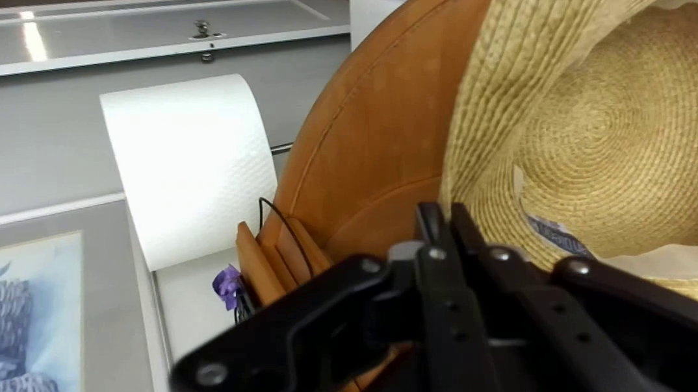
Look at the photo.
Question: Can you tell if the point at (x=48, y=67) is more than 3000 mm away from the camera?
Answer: No.

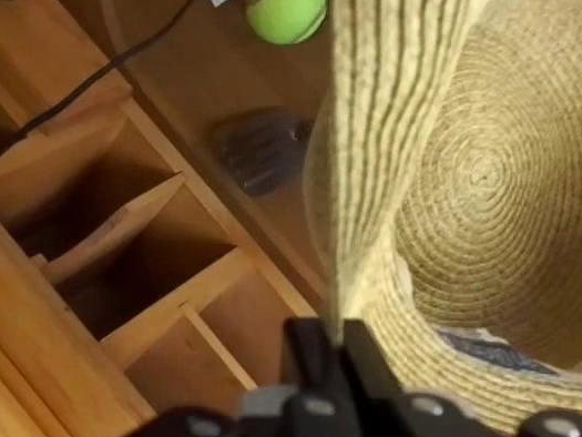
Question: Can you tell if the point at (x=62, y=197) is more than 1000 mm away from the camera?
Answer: No.

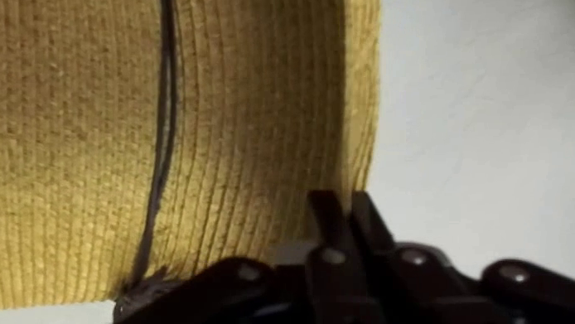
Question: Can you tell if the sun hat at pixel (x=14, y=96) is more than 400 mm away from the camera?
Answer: No.

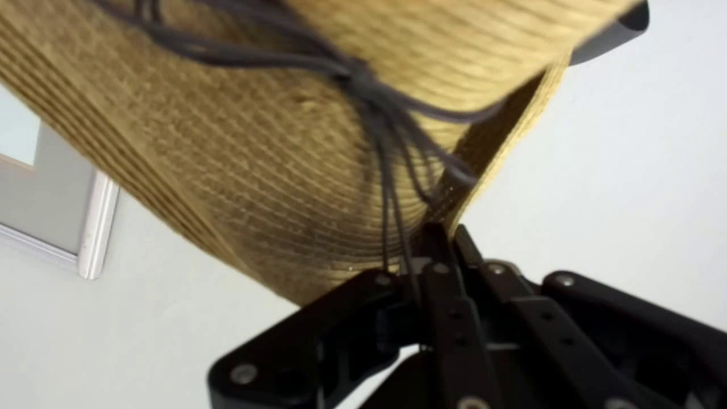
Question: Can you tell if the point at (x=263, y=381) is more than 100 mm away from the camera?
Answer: No.

